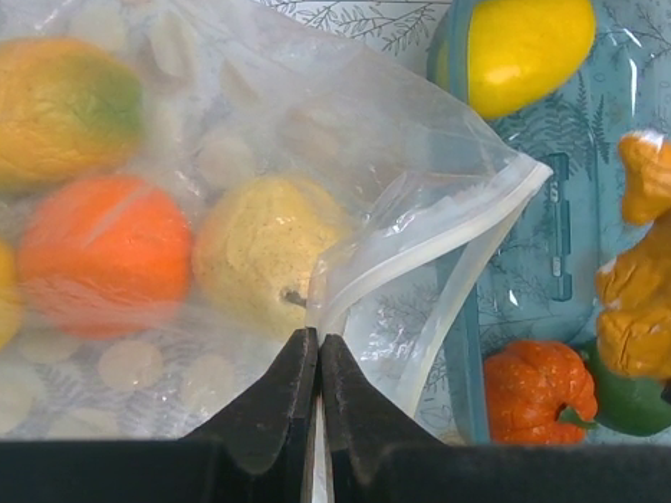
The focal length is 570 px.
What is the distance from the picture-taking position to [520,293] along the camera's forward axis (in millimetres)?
400

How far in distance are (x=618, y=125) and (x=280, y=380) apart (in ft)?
1.317

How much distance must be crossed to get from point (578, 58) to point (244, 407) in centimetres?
32.2

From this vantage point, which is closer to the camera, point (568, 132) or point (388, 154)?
point (388, 154)

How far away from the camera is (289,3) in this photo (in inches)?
12.53

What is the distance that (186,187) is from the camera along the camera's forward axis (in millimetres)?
276

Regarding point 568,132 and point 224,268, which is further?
point 568,132

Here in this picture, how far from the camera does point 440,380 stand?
381 mm

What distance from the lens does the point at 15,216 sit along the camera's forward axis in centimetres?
24.2

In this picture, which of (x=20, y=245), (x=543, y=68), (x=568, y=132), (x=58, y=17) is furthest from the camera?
(x=568, y=132)

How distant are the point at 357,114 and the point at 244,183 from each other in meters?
0.079

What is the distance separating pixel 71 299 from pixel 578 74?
0.358m

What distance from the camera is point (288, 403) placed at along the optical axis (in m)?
0.093

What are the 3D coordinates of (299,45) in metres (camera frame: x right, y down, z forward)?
(-0.020, -0.115, 0.318)

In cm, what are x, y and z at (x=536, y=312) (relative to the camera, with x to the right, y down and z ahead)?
(14.5, 4.4, 40.7)

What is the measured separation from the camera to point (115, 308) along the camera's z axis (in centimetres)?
25.8

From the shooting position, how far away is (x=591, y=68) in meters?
0.406

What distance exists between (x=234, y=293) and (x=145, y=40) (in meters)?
0.142

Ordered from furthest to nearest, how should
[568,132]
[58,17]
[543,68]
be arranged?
[568,132] > [543,68] > [58,17]

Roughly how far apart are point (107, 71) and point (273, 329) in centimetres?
13.8

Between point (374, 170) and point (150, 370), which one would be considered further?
point (374, 170)

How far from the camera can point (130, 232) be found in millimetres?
244

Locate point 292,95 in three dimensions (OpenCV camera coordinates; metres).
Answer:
(-0.024, -0.085, 0.313)
